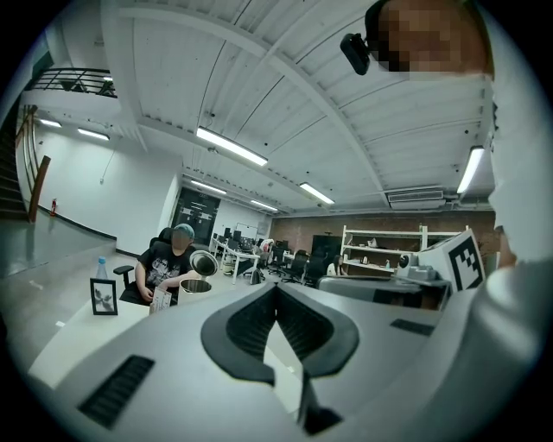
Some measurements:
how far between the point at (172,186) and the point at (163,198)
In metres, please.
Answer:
0.53
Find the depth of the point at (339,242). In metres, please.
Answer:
3.71
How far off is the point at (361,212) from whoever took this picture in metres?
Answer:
3.65
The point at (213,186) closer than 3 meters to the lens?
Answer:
no
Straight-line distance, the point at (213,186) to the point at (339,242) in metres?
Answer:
4.47
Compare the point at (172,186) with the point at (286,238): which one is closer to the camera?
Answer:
point at (172,186)
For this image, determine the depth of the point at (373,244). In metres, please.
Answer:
2.89
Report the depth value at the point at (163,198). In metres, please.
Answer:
2.70
